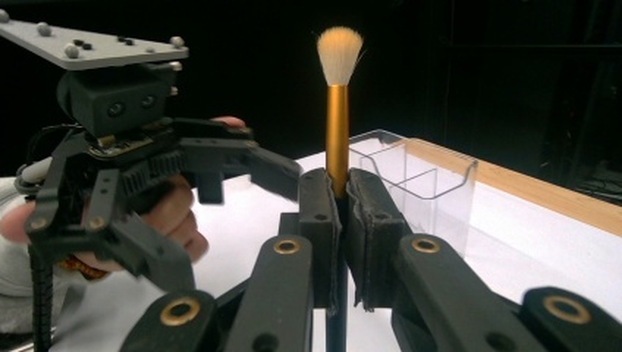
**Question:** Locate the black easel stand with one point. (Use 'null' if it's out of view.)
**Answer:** null

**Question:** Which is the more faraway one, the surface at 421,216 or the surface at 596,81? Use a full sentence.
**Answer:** Comparing the surface at 421,216 with the surface at 596,81, the object at greater depth is the surface at 596,81.

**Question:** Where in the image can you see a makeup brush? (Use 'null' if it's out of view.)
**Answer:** 338,138

